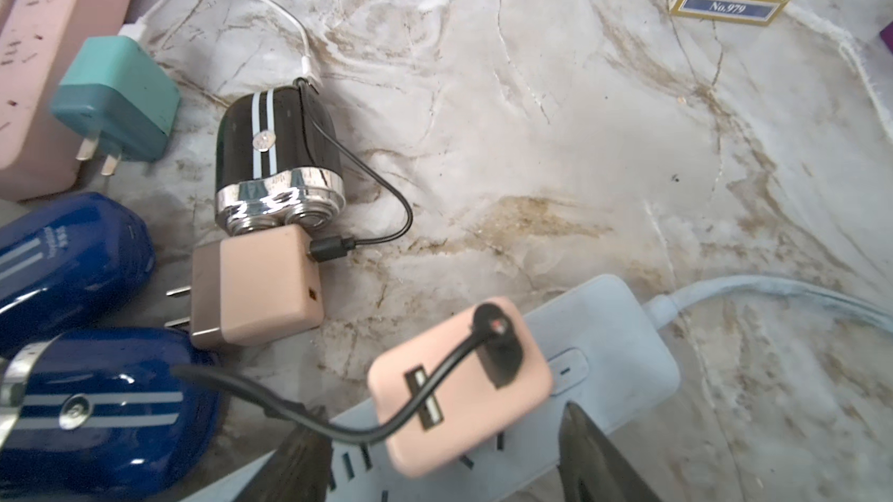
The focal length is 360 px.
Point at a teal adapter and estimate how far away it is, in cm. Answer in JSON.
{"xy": [116, 96], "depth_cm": 16.9}
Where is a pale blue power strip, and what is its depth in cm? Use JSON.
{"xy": [603, 347], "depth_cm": 12.6}
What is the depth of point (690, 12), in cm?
22.0
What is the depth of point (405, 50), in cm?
22.0
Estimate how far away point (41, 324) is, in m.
0.142
